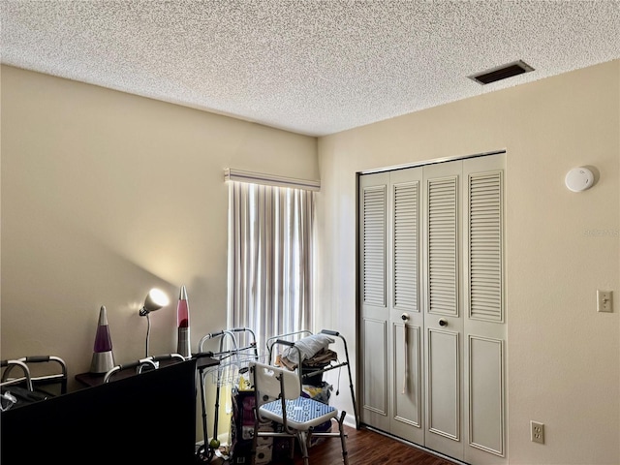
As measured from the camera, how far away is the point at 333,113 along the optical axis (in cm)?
320

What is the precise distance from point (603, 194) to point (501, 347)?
3.53ft

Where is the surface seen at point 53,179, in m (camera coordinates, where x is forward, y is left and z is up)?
(2.49, 1.45, 0.30)

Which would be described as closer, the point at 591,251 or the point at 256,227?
the point at 591,251

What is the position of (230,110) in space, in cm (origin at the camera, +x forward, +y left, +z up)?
(316, 57, 87)

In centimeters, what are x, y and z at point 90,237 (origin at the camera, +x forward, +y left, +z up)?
(262, 131, -3)

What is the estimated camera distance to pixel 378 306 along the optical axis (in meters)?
3.47

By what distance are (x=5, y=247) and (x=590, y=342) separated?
3.16 m

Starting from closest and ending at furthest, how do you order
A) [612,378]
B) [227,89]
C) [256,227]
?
[612,378] → [227,89] → [256,227]

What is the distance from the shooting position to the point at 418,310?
126 inches

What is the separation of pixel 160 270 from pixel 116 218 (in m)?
0.45

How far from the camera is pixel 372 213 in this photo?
3.53m

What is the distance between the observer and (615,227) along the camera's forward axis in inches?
89.9

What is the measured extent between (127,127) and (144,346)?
4.63 feet

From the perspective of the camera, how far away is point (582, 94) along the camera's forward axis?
7.86ft

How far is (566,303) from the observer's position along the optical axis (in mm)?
2438

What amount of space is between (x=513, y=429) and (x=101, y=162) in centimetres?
299

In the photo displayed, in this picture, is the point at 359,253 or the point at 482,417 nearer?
the point at 482,417

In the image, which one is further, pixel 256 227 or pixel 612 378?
pixel 256 227

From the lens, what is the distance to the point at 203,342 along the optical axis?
311cm

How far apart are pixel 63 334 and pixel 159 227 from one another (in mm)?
850

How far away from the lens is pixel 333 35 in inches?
77.9

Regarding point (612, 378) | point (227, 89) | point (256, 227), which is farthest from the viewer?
point (256, 227)
